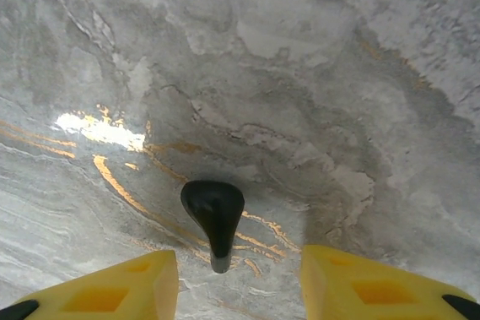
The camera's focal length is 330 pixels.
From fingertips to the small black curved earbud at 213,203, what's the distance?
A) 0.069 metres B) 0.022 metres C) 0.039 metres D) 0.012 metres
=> B)
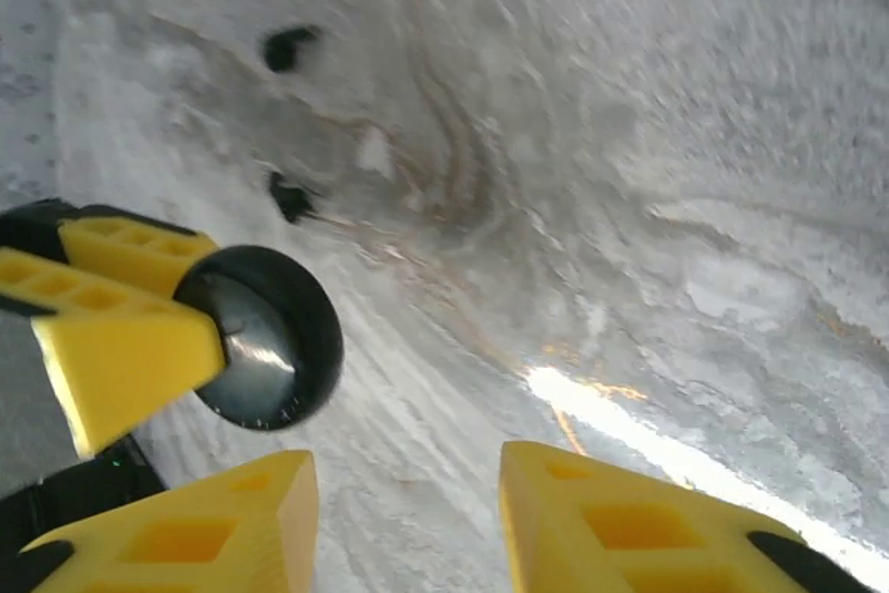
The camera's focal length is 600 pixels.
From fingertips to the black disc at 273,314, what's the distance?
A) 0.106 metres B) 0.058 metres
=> B)
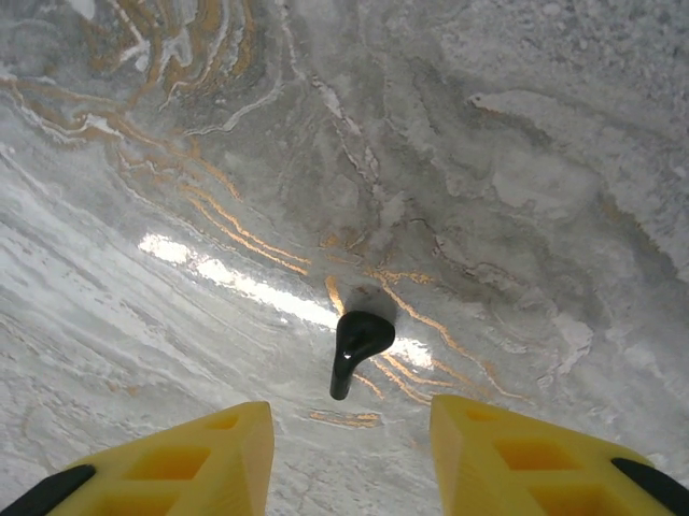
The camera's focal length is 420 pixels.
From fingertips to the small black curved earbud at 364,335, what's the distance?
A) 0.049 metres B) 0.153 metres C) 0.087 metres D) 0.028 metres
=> D)
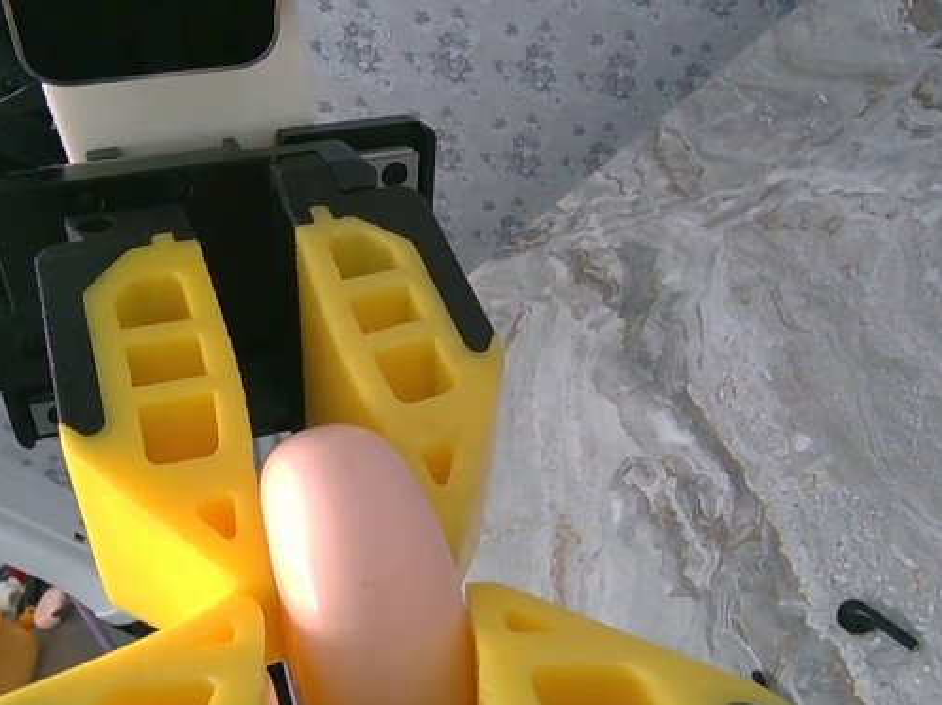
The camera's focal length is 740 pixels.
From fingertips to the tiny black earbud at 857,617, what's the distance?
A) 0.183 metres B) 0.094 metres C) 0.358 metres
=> C)
